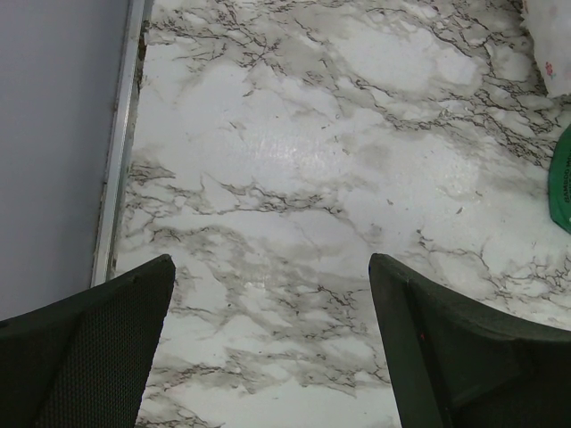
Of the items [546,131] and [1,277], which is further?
[546,131]

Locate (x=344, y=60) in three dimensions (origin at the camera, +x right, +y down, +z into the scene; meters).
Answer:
(0.044, -0.125, 0.274)

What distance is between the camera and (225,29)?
278 mm

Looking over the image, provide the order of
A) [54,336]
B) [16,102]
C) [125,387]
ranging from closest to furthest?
1. [54,336]
2. [125,387]
3. [16,102]

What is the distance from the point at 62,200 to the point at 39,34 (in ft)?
0.40

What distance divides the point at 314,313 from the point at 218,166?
0.15 meters

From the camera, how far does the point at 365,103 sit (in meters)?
0.28

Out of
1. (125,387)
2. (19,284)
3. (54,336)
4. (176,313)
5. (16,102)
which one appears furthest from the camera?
(176,313)

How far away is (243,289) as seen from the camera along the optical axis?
0.29 metres

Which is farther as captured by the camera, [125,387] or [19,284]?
[19,284]

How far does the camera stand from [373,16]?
0.884ft

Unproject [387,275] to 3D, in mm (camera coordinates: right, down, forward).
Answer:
(35, 21, 125)

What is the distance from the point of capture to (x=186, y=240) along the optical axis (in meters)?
0.29

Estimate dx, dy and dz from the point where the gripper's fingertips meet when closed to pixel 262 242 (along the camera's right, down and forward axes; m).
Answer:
(-0.014, 0.001, 0.141)

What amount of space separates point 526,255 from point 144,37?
1.177 ft

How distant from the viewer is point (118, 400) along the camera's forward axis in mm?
99

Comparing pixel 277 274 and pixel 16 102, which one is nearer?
pixel 16 102

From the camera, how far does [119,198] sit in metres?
0.30

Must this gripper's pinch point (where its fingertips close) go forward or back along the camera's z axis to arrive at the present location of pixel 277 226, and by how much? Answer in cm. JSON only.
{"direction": "forward", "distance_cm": 13.9}

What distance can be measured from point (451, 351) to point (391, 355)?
0.05m

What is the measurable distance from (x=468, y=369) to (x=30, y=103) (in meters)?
0.28

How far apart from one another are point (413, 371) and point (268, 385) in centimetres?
23.0

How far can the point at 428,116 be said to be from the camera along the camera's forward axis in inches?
10.75

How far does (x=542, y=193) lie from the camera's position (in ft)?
0.89

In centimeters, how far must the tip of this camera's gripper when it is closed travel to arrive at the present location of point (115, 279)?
6.1

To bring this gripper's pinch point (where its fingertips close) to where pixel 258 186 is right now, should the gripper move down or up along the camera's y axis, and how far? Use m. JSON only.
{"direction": "up", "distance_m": 0.045}

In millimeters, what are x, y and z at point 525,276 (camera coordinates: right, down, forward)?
(190, 47, 278)
